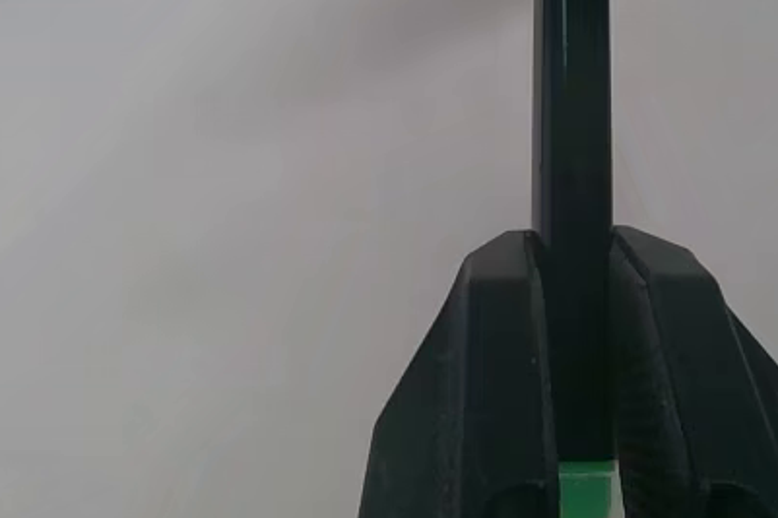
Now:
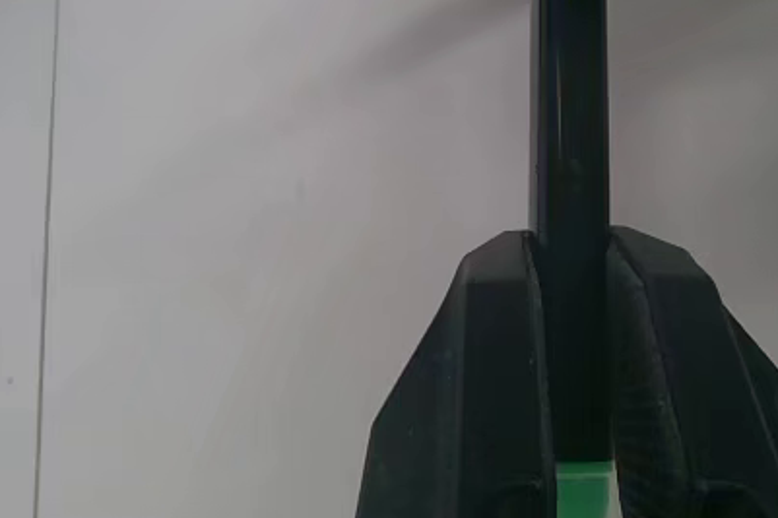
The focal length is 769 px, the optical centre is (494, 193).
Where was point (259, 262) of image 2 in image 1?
[155, 120]
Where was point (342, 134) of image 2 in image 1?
[243, 13]
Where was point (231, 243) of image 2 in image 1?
[132, 105]
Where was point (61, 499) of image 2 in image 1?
out of view
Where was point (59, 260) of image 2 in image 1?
out of view
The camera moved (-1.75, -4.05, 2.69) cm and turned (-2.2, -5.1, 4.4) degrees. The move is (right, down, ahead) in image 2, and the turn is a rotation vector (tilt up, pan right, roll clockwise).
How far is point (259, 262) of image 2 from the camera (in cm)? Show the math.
In image 1: (155, 120)
Lens distortion: small
Corrected for the turn = (155, 120) rotated by (2.2, 5.1, -4.4) degrees = (227, 116)
Shift in y = 116 - 262 = -146 px
Pixels from centre = 116 - 193 = -77 px
Depth = (focal length × move down - pixels from centre × move ahead) / shift = (769 × (-4.05) - (-77) × 2.69) / (-146) = (-3114.45 - (-207.13)) / (-146) = -2907.32 / (-146) = 19.9 cm
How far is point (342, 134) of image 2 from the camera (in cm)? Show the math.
In image 1: (243, 13)
Lens distortion: small
Corrected for the turn = (243, 13) rotated by (2.2, 5.1, -4.4) degrees = (301, 4)
Shift in y = 4 - 134 = -130 px
Pixels from centre = 4 - 193 = -189 px
Depth = (focal length × move down - pixels from centre × move ahead) / shift = (769 × (-4.05) - (-189) × 2.69) / (-130) = (-3114.45 - (-508.41)) / (-130) = -2606.04 / (-130) = 20.0 cm
